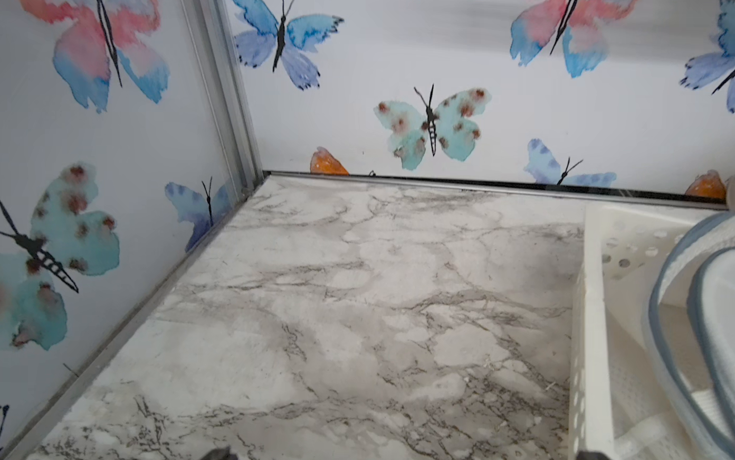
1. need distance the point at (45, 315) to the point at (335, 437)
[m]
About 0.266 metres apart.
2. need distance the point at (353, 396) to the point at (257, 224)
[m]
About 0.235 metres apart.
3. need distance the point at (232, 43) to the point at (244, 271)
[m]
About 0.285 metres apart.
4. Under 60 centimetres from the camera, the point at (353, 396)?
Yep
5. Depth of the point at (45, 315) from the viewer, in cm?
It's 31.4 centimetres away.
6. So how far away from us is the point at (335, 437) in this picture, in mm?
214 millimetres from the camera.
